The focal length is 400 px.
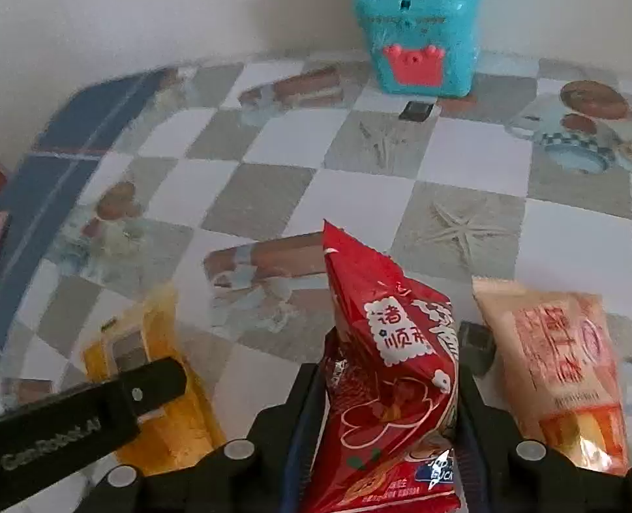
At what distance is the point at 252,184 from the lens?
0.270m

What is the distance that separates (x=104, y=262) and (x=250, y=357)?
160mm

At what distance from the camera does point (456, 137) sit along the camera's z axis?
9.37 inches

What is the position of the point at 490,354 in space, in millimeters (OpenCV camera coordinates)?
(78, 45, 165)

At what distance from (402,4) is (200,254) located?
0.656 ft

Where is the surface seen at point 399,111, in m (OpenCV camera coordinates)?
(0.056, -0.103, 0.267)

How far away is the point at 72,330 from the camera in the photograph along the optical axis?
258 mm

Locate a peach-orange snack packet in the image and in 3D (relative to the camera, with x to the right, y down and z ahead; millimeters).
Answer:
[562,370], at (88, 41, 120)

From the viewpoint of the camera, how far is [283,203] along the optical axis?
9.89 inches

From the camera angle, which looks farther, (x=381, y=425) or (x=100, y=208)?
(x=100, y=208)

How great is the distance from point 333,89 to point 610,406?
0.935 feet

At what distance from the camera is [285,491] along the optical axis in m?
0.072

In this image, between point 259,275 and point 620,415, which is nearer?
point 620,415

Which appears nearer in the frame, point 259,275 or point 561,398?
point 561,398

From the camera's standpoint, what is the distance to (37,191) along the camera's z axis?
0.398 m

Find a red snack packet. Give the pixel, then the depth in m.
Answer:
(392,390), 0.097 m

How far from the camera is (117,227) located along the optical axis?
0.974 feet

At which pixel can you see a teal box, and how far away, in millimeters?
(417, 38), 220 millimeters

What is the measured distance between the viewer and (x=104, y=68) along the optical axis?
481 mm

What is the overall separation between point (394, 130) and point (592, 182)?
133 millimetres

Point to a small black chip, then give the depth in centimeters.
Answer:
(415, 109), 26.3 centimeters
